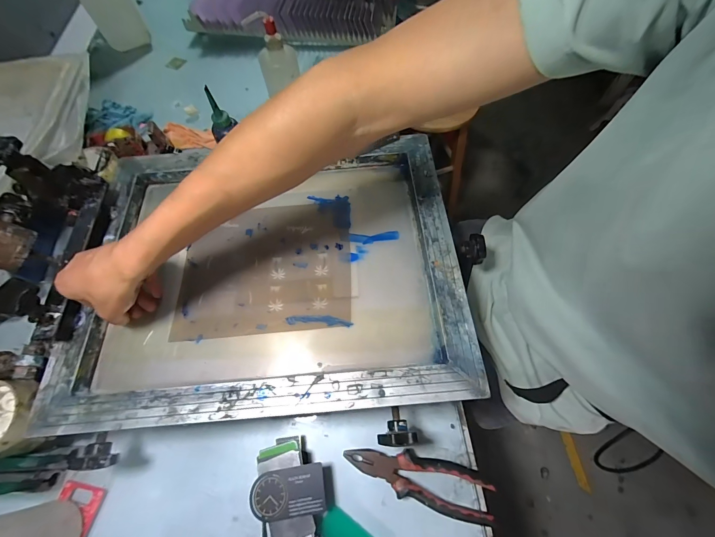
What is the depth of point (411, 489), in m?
0.38
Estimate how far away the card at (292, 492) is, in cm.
37.0
